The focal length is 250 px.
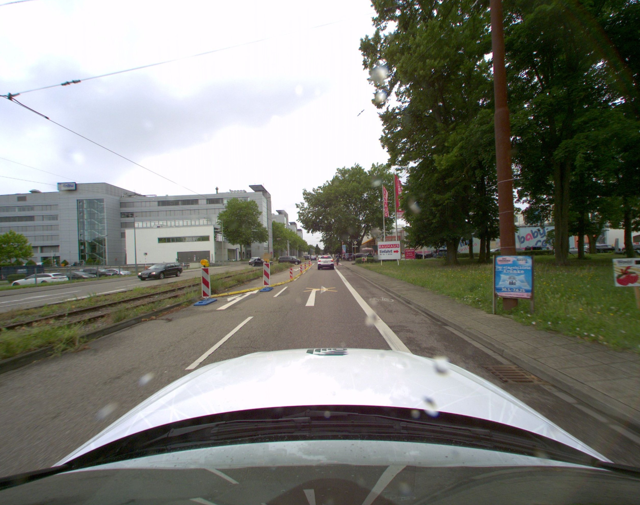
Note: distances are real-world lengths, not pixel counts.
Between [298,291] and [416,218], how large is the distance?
14.1m

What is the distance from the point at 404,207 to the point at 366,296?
70.5ft

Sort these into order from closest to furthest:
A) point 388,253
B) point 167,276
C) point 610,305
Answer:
1. point 610,305
2. point 167,276
3. point 388,253

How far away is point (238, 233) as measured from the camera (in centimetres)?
6899

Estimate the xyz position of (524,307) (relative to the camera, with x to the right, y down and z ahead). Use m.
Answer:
(4.18, 1.10, 5.02)

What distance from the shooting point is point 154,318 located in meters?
6.95

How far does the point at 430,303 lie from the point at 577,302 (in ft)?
9.56

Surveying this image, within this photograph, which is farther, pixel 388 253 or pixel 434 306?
pixel 388 253

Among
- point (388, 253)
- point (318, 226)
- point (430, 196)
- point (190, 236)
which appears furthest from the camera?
point (190, 236)

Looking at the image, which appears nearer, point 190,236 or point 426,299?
point 426,299

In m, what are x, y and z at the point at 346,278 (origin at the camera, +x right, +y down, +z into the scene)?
(1.73, 1.64, 16.03)

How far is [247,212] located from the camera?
6868 centimetres

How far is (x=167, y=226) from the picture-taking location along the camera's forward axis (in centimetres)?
7199

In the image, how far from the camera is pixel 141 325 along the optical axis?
6.34 m

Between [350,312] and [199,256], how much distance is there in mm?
67457

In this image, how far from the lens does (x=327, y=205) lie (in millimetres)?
52389

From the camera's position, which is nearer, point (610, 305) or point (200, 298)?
point (610, 305)

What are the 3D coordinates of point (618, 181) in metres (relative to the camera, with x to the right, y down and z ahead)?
(18.23, -4.26, 14.94)

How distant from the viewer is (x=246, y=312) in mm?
7027

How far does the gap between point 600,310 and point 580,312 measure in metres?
0.72

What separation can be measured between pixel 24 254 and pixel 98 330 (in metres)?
70.6

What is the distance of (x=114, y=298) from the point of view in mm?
10926

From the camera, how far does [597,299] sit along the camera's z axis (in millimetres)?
5510
